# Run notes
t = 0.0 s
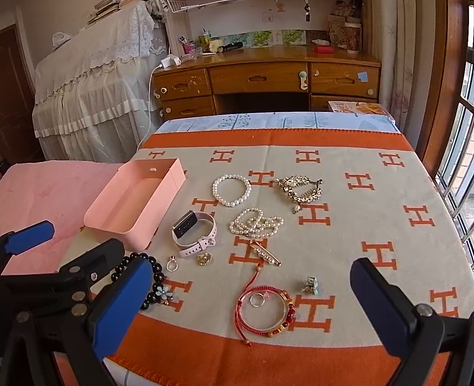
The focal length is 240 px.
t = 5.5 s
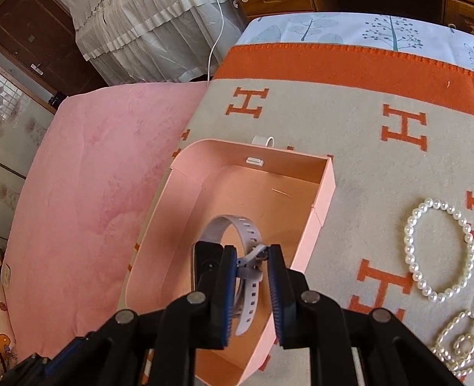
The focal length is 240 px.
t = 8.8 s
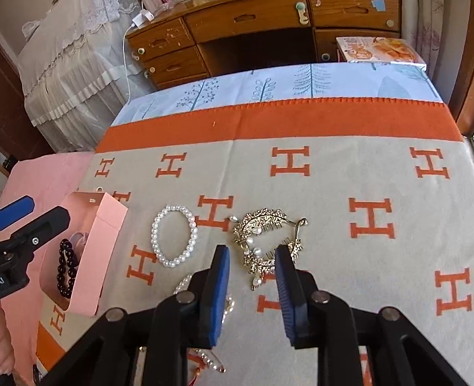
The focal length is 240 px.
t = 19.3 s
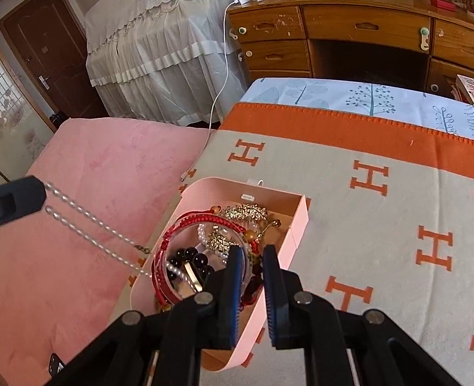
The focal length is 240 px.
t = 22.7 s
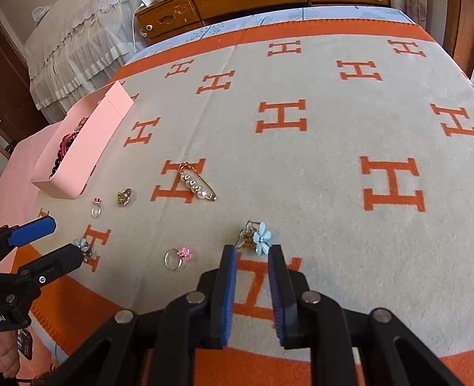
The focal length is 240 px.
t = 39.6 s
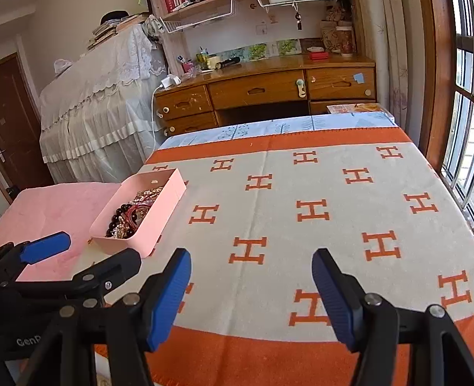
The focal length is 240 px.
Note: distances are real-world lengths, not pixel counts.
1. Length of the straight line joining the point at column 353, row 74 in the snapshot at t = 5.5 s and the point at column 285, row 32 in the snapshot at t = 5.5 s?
145 mm.
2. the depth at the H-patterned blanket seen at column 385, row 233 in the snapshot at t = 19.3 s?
205 mm.
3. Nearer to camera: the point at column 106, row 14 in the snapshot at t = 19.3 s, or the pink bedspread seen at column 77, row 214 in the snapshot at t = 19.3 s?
The pink bedspread seen at column 77, row 214 in the snapshot at t = 19.3 s.
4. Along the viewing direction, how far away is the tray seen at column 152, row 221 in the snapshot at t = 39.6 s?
357 mm.
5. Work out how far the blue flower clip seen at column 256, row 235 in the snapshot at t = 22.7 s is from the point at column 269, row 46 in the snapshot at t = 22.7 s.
281 mm.
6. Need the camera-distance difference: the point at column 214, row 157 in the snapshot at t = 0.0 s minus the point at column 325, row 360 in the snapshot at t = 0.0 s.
308 mm.
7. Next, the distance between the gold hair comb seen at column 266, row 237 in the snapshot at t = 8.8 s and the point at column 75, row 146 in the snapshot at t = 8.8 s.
1971 mm.
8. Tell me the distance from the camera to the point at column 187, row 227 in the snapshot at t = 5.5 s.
231 mm.
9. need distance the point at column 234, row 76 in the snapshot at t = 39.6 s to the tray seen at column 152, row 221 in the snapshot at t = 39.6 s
936 mm.
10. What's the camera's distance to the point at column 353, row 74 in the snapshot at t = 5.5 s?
211 mm.
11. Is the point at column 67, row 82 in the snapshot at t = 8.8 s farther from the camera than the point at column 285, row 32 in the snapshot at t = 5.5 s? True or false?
True.
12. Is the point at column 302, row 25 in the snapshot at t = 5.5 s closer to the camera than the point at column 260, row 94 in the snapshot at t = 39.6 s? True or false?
True.
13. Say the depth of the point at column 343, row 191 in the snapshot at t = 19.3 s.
250 mm.
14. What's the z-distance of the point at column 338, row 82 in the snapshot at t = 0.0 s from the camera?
922 mm.
